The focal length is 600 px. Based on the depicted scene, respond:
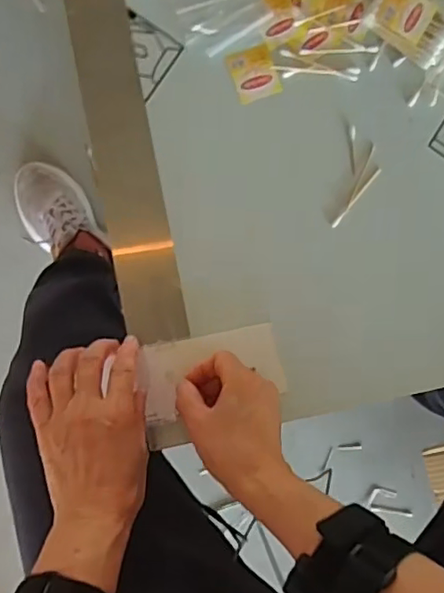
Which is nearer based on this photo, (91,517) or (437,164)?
(91,517)

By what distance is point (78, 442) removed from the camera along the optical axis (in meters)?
0.42

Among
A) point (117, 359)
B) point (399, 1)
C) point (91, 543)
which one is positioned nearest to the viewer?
point (91, 543)

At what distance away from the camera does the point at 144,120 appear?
52.5 cm

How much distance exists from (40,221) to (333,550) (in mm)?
709

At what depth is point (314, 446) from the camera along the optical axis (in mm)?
950

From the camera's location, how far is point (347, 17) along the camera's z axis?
542 millimetres

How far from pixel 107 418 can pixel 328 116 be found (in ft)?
1.05

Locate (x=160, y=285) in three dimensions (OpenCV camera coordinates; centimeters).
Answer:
(-5.2, -0.9, 51.3)

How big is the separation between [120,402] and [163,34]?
1.039 feet

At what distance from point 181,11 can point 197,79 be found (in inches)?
2.34

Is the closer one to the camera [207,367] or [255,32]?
[207,367]

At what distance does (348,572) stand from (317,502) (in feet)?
0.15

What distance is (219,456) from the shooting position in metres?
0.41

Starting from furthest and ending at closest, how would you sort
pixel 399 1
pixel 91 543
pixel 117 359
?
pixel 399 1, pixel 117 359, pixel 91 543

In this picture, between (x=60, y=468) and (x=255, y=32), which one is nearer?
(x=60, y=468)

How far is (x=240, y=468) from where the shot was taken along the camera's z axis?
1.318 feet

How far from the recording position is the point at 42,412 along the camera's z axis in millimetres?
449

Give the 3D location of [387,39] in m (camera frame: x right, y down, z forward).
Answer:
(0.145, -0.224, 0.532)

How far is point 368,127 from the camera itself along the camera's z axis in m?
0.54

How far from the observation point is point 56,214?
88.2 cm

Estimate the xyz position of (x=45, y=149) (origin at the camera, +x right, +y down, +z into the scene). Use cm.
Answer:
(-26.8, -22.1, 94.4)

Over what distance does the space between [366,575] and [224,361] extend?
0.619 ft
